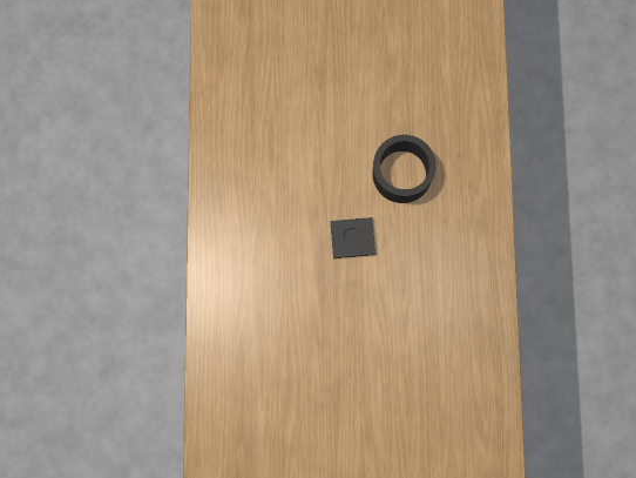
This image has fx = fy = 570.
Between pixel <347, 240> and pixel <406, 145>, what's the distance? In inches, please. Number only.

6.9

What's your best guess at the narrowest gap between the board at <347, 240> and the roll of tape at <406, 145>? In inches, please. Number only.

1.6

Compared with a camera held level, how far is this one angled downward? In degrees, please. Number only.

79

